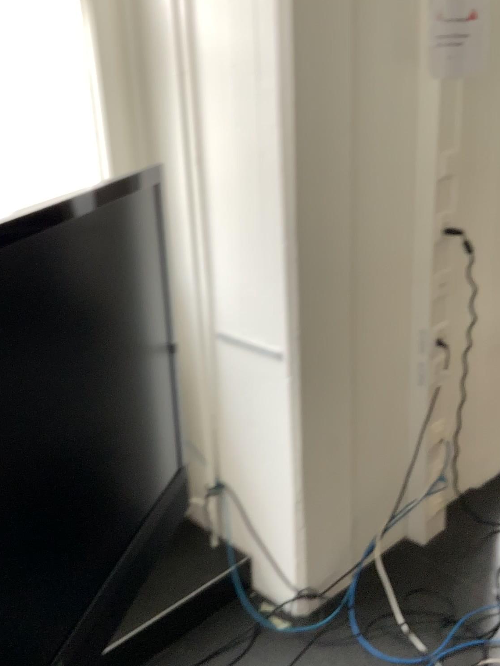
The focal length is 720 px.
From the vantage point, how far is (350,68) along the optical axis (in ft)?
6.02

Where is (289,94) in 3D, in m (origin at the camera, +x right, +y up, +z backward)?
(0.09, 0.56, -1.68)

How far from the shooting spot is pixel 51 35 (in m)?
2.07

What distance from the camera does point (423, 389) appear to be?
2323 millimetres

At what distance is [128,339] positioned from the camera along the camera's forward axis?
144cm

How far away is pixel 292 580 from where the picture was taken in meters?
2.19

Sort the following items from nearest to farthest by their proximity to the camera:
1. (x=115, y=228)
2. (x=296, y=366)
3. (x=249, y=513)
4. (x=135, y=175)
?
1. (x=115, y=228)
2. (x=135, y=175)
3. (x=296, y=366)
4. (x=249, y=513)

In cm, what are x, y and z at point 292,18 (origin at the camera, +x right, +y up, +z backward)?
(10, 71, -162)

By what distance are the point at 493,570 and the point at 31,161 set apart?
1.94m

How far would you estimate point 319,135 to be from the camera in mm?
1781

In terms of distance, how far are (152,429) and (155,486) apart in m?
0.13

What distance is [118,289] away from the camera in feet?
4.53

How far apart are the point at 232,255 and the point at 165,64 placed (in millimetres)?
538

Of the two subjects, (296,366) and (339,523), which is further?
(339,523)

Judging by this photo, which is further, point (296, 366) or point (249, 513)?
point (249, 513)

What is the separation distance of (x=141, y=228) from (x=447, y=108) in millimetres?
1081

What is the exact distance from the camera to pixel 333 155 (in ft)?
6.03

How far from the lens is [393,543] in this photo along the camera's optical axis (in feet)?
8.17

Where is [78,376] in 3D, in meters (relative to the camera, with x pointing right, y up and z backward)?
(-0.30, -0.07, -1.23)

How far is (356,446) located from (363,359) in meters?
0.28

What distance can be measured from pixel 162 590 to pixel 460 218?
1498mm

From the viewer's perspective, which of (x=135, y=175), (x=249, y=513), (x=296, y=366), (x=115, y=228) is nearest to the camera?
(x=115, y=228)

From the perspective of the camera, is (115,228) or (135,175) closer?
(115,228)
